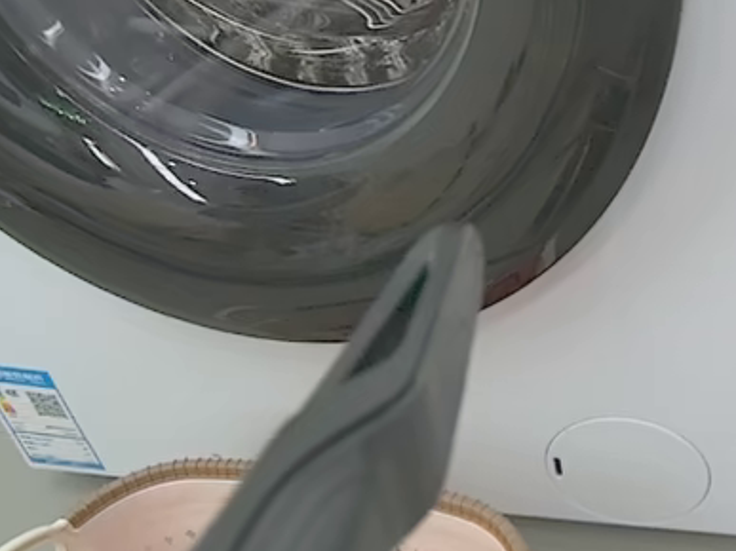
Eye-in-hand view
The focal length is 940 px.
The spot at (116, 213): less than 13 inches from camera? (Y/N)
N
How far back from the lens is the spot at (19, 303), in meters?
Approximately 0.737 meters.
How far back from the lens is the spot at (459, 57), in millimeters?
471 millimeters, roughly.
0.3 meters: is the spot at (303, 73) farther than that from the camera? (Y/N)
Y
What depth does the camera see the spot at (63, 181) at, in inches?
It's 23.8 inches away.
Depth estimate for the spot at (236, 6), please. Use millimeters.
Somewhere near 575 millimeters.
